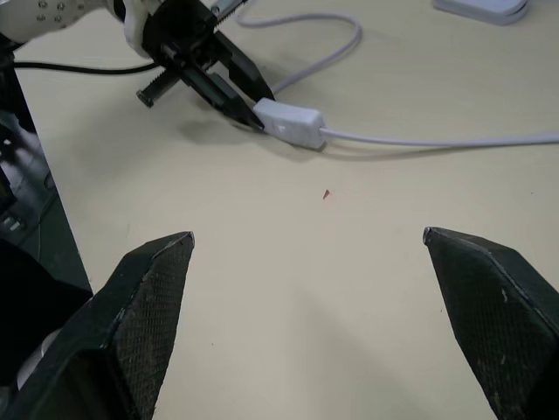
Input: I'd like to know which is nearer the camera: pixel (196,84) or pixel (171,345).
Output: pixel (171,345)
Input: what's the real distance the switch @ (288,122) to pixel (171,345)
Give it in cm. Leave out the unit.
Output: 18.2
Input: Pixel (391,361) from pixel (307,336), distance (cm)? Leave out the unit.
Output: 4.2
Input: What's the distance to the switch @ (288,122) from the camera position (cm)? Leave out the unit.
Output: 23.6
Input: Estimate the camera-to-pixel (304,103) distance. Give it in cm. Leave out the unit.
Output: 27.2
